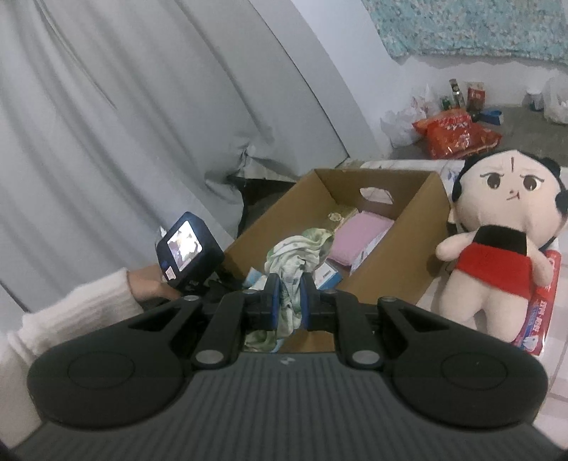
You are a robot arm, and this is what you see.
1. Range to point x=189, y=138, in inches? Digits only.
53.6
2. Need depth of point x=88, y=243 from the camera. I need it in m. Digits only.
1.000
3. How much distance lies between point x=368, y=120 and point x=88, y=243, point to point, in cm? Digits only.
170.3
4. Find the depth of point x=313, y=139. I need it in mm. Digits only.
1616
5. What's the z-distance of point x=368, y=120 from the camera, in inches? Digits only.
57.9
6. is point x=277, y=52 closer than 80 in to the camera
yes
